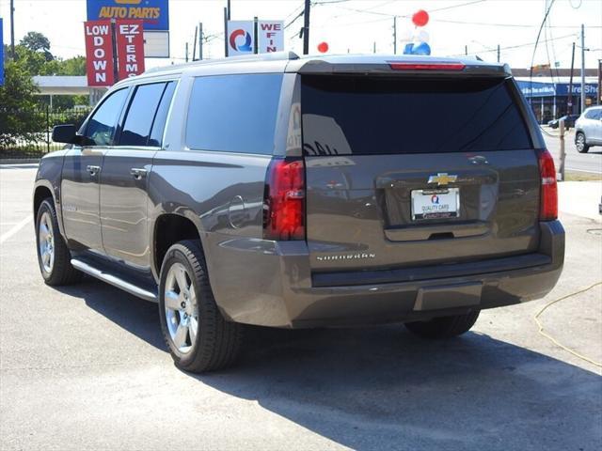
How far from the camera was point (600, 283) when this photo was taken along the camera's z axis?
778cm

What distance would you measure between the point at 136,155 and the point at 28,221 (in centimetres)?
739

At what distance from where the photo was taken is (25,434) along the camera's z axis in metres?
4.18

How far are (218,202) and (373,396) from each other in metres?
1.45

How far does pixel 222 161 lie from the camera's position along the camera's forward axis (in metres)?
4.79

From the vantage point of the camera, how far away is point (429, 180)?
14.9 ft

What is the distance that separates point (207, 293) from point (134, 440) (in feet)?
3.44

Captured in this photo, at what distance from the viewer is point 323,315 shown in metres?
4.40

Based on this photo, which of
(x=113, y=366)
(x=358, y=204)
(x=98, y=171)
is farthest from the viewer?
(x=98, y=171)

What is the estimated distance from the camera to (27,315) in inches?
261

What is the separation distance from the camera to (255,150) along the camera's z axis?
15.1ft

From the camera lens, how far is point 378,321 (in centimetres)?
454

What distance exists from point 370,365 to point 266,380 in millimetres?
719

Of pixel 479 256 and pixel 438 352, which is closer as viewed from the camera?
pixel 479 256

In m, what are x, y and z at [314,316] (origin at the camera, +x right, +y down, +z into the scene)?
(0.07, 0.49, 4.40)

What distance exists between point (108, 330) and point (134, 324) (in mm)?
242

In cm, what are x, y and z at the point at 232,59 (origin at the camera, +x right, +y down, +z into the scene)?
(-44, -108, 530)

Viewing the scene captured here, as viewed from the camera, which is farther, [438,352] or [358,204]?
[438,352]

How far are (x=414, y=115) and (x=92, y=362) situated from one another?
265 centimetres

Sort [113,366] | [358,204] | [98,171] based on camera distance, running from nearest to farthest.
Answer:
[358,204], [113,366], [98,171]

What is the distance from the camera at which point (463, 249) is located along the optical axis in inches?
184

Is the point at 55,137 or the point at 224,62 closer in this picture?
the point at 224,62

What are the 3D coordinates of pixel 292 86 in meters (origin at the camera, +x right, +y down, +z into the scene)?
(-0.05, -0.76, 4.47)
